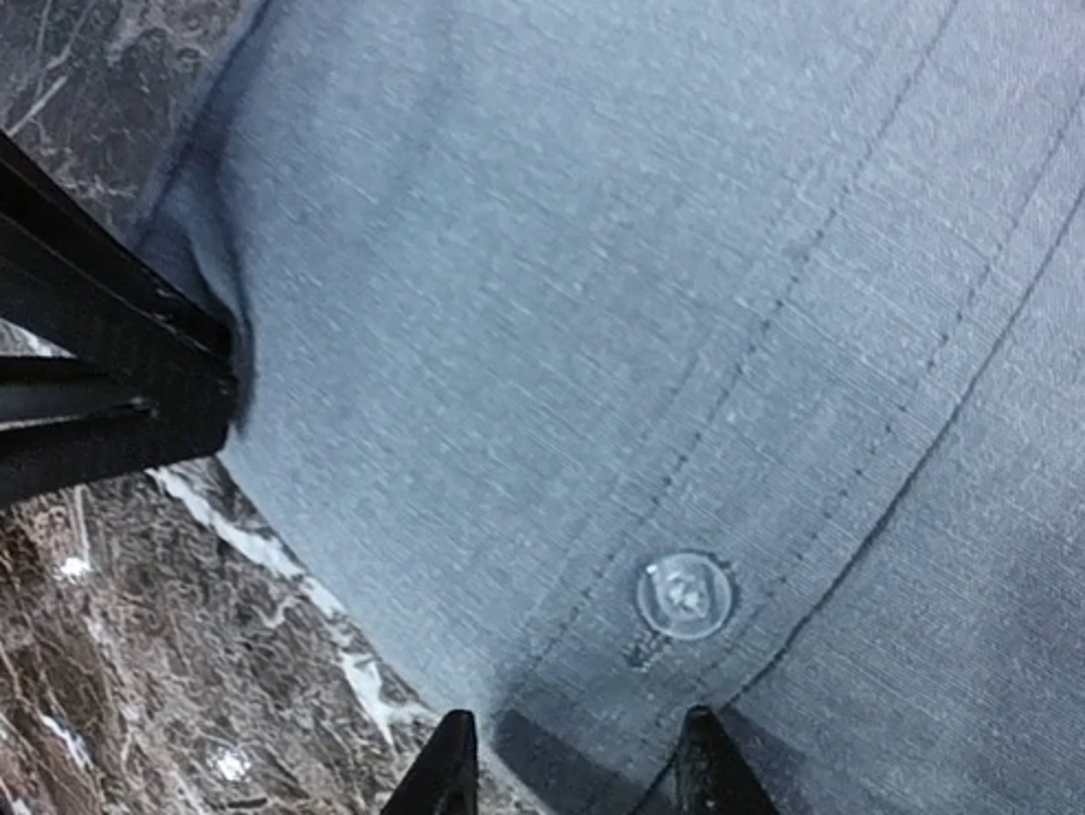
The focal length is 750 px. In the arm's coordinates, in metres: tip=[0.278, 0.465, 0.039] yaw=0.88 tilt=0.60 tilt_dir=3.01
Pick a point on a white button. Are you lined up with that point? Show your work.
White button: at (686, 587)
Where the gripper would land, going straight down: (595, 721)
Error right in the picture ≈ 0.013 m
Error up in the picture ≈ 0.022 m
Picture right, in the arm's axes = (cos(yaw), sin(yaw)) = (cos(0.88), sin(0.88)) = (0.637, 0.771)
Picture up, in the arm's axes = (-sin(yaw), cos(yaw)) = (-0.771, 0.637)
Move = error right · picture right + error up · picture up = 0.013 · (0.637, 0.771) + 0.022 · (-0.771, 0.637) = (-0.009, 0.024) m
New position = tip + move = (0.278, 0.465) + (-0.009, 0.024) = (0.269, 0.489) m
Length of the move = √((-0.009)² + 0.024²) = 0.026 m
Lined up (within 0.02 m)? 0.026 ≥ 0.02, so no
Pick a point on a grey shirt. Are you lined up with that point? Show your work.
Grey shirt: at (743, 249)
Where the gripper would land, going straight down: (595, 721)
Error right in the picture ≈ 0.020 m
Error up in the picture ≈ 0.066 m
Picture right, in the arm's axes = (cos(yaw), sin(yaw)) = (cos(0.88), sin(0.88)) = (0.637, 0.771)
Picture up, in the arm's axes = (-sin(yaw), cos(yaw)) = (-0.771, 0.637)
Move = error right · picture right + error up · picture up = 0.020 · (0.637, 0.771) + 0.066 · (-0.771, 0.637) = (-0.038, 0.057) m
New position = tip + move = (0.278, 0.465) + (-0.038, 0.057) = (0.240, 0.522) m
Length of the move = √((-0.038)² + 0.057²) = 0.069 m
Lined up (within 0.02 m)? 0.069 ≥ 0.02, so no
